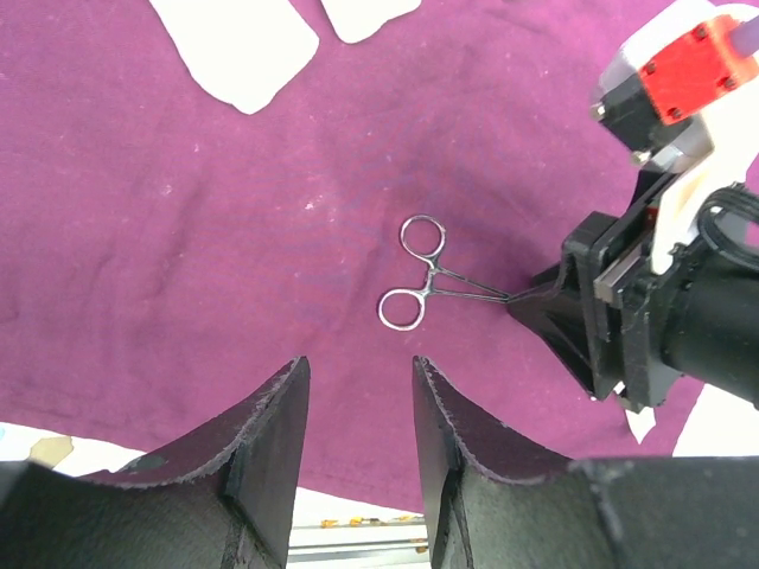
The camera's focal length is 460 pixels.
How far across, left or right, is the cloth @ [196, 243] from the jaws, in meters? Round it. left 0.08 m
How far is the cloth @ [196, 243] beyond where the jaws currently end, along the gripper axis, in meters? Round it. 0.08 m
